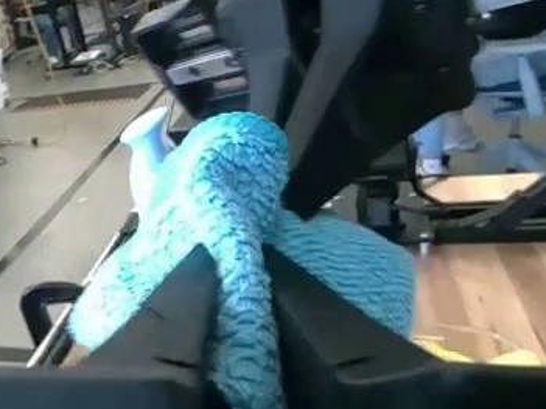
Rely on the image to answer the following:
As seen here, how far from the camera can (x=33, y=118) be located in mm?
4693

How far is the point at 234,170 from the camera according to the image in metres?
0.112

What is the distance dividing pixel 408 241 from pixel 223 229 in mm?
619

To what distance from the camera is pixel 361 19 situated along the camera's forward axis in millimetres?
144

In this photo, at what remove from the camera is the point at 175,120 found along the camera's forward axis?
0.552 m

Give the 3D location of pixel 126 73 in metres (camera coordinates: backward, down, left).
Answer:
(-5.367, -1.453, 1.621)

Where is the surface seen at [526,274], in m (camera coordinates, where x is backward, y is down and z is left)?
(-0.625, 0.078, -0.283)

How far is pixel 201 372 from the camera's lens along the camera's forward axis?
62 millimetres

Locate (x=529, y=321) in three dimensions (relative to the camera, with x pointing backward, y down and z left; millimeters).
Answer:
(-561, 117, -256)

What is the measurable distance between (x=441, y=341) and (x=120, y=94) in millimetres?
4877

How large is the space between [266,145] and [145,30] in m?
0.121

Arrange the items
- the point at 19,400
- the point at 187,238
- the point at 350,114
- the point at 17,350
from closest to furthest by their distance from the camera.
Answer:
1. the point at 19,400
2. the point at 187,238
3. the point at 350,114
4. the point at 17,350

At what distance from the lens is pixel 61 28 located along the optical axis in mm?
5147

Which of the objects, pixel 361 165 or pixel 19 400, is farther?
pixel 361 165

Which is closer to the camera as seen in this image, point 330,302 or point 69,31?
point 330,302

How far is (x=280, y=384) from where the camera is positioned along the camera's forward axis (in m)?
0.081

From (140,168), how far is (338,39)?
17.41 inches

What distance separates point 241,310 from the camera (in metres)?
0.085

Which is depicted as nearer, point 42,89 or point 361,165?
point 361,165

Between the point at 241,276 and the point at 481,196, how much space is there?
2.410 ft

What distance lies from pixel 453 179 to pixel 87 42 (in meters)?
5.308

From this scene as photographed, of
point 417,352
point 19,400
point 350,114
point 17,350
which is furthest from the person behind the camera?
point 17,350

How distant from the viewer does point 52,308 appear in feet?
2.066
